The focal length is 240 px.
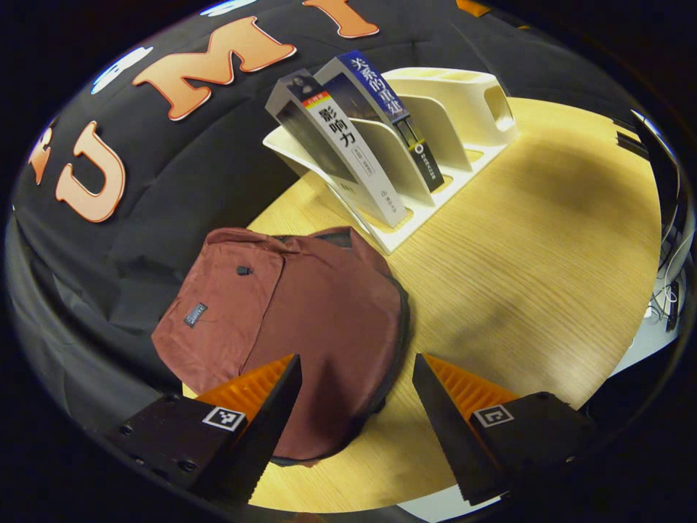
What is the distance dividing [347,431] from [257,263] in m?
0.274

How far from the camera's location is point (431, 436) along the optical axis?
0.412 ft

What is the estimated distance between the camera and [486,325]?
0.533 feet

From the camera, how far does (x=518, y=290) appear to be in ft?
0.526

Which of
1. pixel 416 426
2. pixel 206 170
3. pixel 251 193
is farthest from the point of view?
pixel 251 193

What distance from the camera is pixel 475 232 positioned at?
219mm

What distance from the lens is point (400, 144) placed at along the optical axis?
20.9 centimetres

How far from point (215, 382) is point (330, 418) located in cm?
18.2

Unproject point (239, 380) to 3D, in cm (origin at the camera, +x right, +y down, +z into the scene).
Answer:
(-5.9, 7.3, 10.1)

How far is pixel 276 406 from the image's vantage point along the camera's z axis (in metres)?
0.091

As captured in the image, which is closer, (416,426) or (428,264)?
(416,426)

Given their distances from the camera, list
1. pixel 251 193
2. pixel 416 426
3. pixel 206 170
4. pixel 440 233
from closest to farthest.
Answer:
pixel 416 426, pixel 440 233, pixel 206 170, pixel 251 193

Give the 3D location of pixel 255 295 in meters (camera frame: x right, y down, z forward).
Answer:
(-0.126, 0.052, 0.296)

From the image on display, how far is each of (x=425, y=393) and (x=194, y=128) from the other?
690 mm

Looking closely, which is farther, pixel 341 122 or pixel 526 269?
pixel 341 122

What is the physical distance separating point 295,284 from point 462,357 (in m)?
0.202

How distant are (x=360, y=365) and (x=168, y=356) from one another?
0.304m

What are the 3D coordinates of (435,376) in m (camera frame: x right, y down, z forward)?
(0.048, 0.072, 0.107)

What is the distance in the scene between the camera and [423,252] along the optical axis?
245 millimetres

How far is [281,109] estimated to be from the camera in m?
0.233

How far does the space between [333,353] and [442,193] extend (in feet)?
0.831

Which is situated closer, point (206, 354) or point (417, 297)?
point (417, 297)

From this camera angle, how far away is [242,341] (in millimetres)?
265
